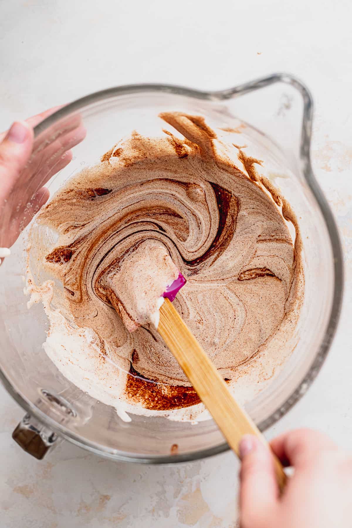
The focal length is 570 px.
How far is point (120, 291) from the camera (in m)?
0.487
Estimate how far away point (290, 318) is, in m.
0.457
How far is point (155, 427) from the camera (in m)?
0.454
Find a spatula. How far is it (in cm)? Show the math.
Location: (208, 379)
Endpoints: (163, 293), (281, 490)
Apparent size = √((281 − 163)² + (490 − 293)²) = 230 px
Actual size ≈ 16.0 cm
Distance from the camera = focal length × actual size ÷ apparent size = 570 × 16.0 ÷ 230 = 39.7 cm
